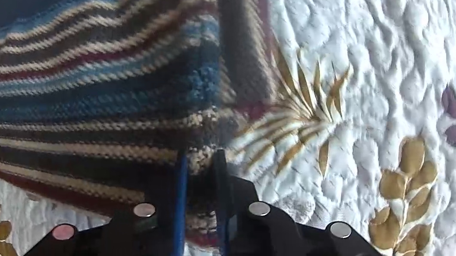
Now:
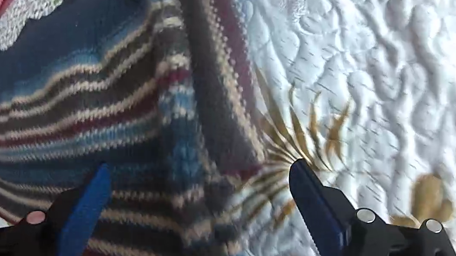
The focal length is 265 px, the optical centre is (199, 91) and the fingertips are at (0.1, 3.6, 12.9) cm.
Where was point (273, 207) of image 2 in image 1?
[276, 152]
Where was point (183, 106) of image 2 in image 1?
[212, 32]
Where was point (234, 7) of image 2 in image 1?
out of view
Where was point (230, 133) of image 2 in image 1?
[250, 66]
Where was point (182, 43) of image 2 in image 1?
out of view
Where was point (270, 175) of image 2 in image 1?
[275, 121]
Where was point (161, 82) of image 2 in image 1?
[190, 10]
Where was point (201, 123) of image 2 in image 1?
[224, 54]
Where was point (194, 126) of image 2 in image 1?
[218, 53]
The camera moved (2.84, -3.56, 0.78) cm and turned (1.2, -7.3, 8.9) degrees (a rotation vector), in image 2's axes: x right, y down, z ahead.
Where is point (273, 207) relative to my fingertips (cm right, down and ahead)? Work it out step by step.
Same point in image 1: (276, 152)
Lens distortion: too large to triangulate
Estimated depth ≈ 13.6 cm
Right of the camera ≈ 4.2 cm
Down from the camera ≈ 6.6 cm
Offset = (right, down, depth) - fingertips = (4.2, 6.6, 13.6) - (0.1, 3.6, 12.9) = (4.1, 3.0, 0.7) cm
Is that point where the fingertips would close? no
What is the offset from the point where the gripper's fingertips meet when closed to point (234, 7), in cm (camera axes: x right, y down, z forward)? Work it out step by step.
Same point in image 1: out of view, so can't triangulate
Estimated depth ≈ 14.7 cm
Right of the camera ≈ 2.0 cm
Down from the camera ≈ -4.8 cm
Offset = (right, down, depth) - fingertips = (2.0, -4.8, 14.7) - (0.1, 3.6, 12.9) = (1.9, -8.4, 1.8) cm
Is that point where the fingertips would close? no
